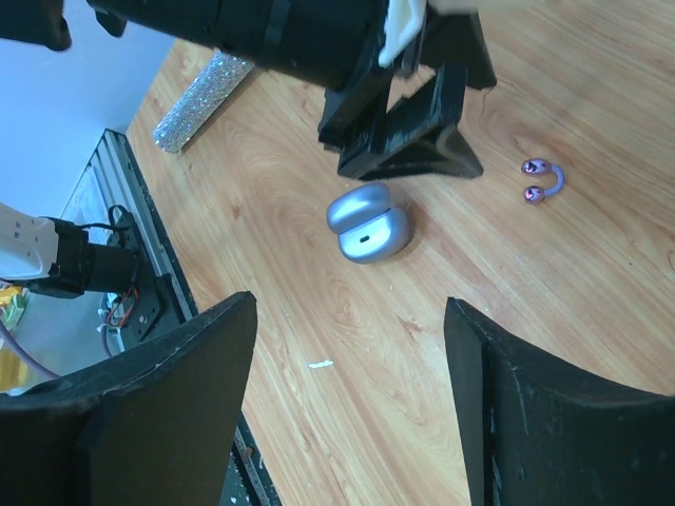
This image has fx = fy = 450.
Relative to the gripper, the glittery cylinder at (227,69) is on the left.
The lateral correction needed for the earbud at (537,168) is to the right.
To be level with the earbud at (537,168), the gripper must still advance 6.1 in.
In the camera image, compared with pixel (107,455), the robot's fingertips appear higher.
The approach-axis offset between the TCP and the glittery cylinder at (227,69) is 15.8 in.
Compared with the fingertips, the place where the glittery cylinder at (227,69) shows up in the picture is higher.
